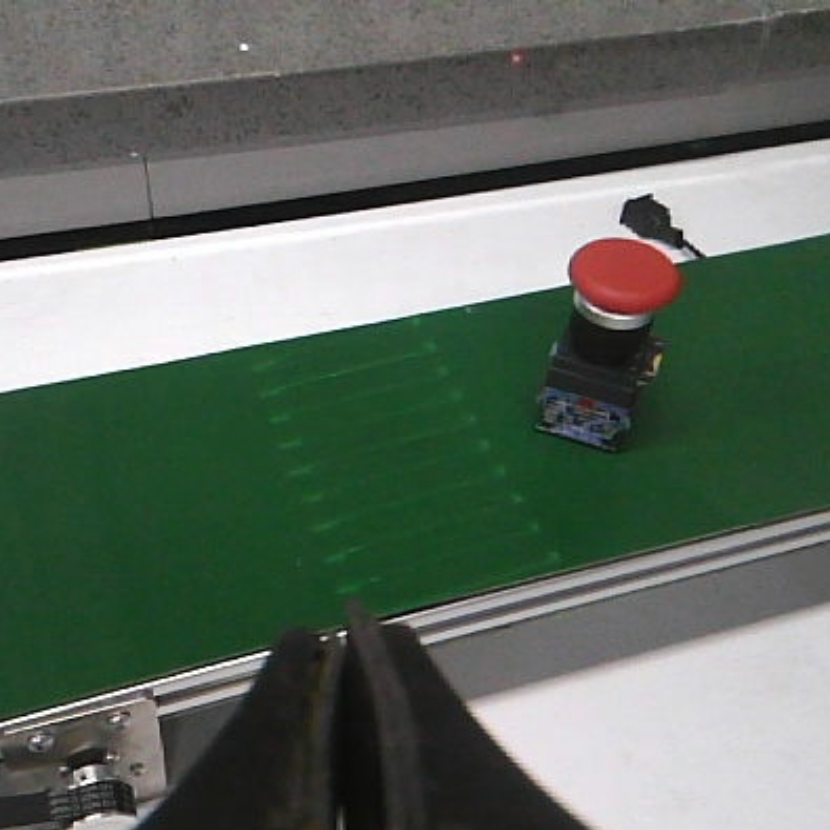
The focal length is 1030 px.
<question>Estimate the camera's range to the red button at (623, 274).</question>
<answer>I'd estimate 354 millimetres.</answer>
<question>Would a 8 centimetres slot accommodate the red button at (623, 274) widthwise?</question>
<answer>Yes</answer>
